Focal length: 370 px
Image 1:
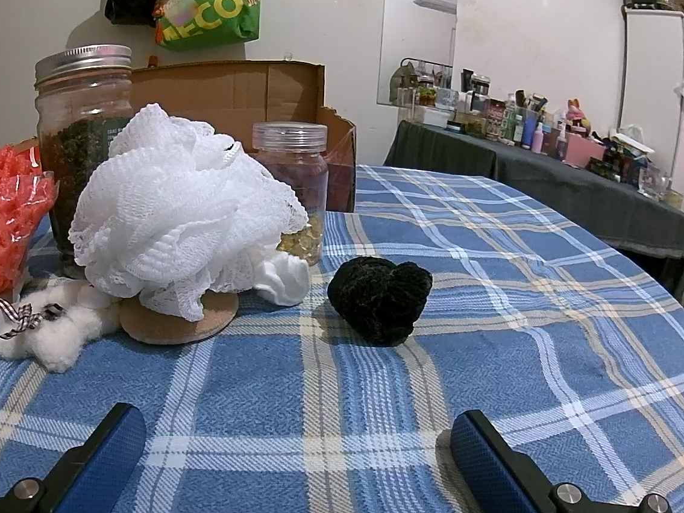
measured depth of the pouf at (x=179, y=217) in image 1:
12 cm
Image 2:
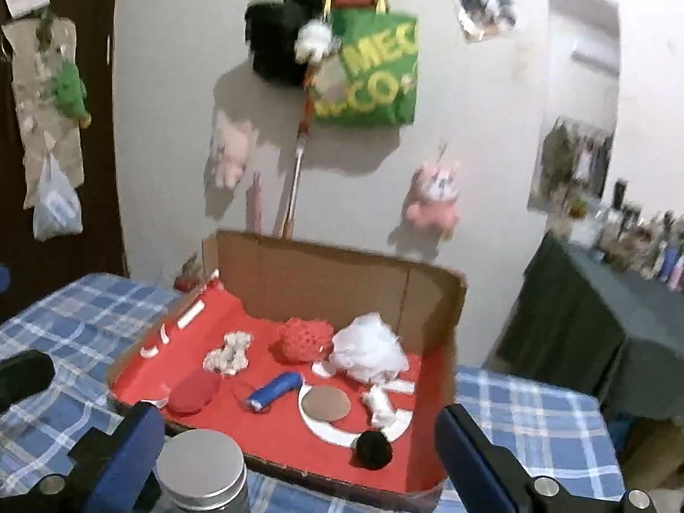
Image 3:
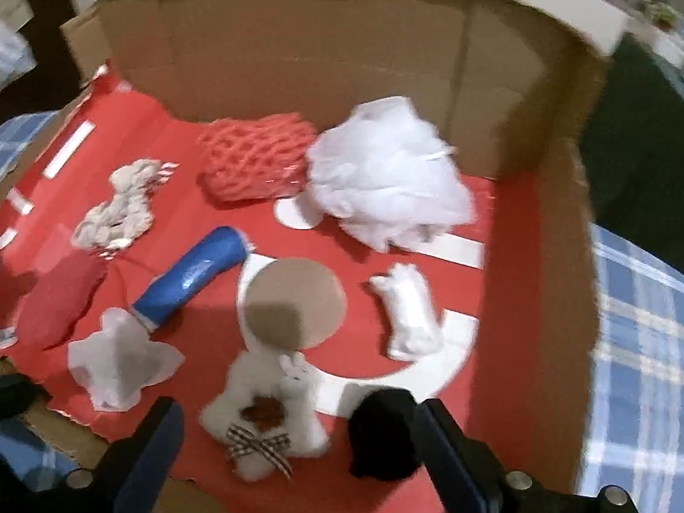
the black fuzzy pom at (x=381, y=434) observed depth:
15 cm
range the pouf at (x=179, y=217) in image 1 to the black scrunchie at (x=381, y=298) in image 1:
8 cm
